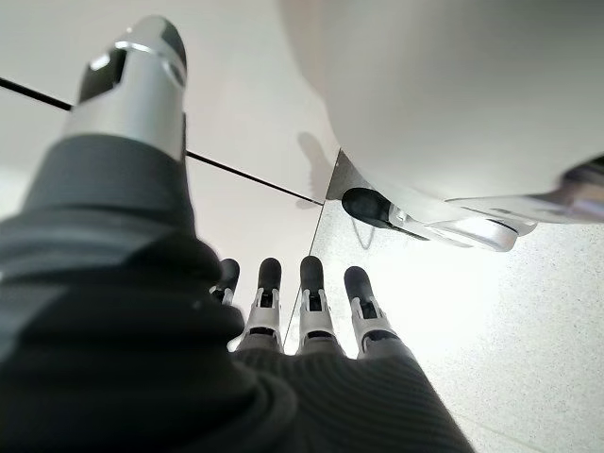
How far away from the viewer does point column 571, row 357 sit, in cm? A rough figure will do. The camera is 47 centimeters from point column 571, row 357.
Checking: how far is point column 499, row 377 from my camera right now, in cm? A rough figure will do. Point column 499, row 377 sits about 50 centimeters away.
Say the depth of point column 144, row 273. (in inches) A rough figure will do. Depth: 2 inches.
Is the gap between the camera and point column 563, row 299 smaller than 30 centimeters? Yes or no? no
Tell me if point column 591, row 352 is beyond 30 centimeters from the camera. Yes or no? yes
